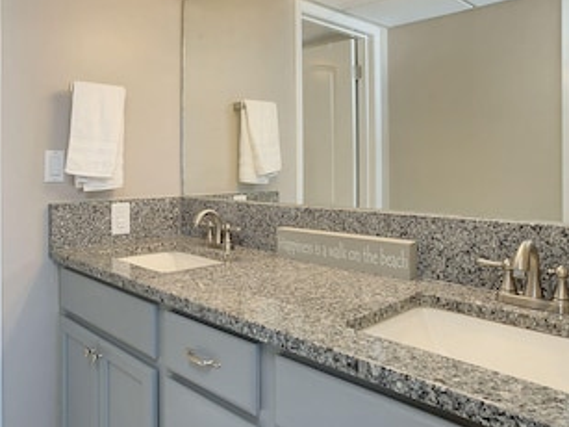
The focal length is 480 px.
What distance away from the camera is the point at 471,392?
71cm

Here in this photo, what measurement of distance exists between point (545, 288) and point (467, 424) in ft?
1.79

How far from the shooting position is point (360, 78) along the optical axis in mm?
1603

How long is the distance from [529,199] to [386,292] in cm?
42

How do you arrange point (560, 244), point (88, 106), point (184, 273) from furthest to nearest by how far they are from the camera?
1. point (88, 106)
2. point (184, 273)
3. point (560, 244)

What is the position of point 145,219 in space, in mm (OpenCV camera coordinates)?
(-580, 16, 1976)

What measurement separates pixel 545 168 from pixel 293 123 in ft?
2.97

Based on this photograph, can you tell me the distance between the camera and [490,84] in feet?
4.30

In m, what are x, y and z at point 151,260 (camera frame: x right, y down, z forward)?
(-0.50, 0.17, 1.81)

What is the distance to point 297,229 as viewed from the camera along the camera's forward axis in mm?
1658

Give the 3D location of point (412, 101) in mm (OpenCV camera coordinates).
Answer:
(395, -357, 1478)

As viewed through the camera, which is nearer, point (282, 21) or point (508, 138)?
point (508, 138)

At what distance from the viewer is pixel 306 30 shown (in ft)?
5.66

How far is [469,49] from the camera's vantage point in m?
1.33

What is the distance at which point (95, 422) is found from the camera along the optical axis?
61.4 inches

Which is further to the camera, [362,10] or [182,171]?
[182,171]

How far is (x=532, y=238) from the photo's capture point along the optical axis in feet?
3.86

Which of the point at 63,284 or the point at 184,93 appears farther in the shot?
the point at 184,93

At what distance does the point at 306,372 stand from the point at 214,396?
31cm

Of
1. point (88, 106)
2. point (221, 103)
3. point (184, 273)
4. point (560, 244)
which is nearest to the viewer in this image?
point (560, 244)

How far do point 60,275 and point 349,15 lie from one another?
1392 mm

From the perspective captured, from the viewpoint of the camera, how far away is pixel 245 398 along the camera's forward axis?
103 cm

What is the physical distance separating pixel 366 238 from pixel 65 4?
1361 mm
